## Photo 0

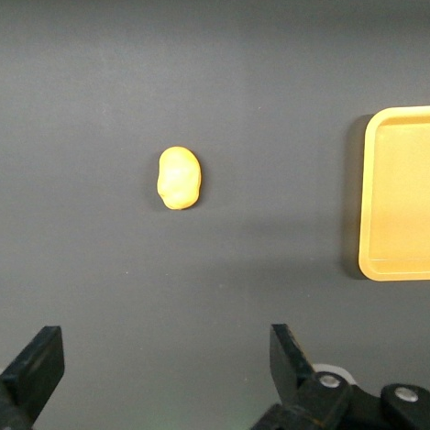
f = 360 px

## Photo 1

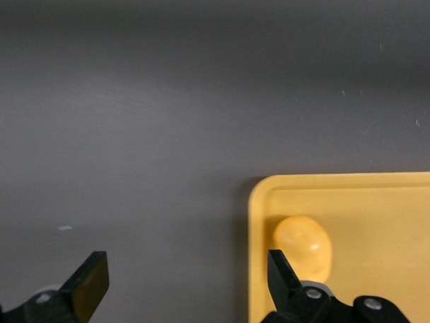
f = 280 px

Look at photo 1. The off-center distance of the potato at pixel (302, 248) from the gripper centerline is 131 mm to the right.
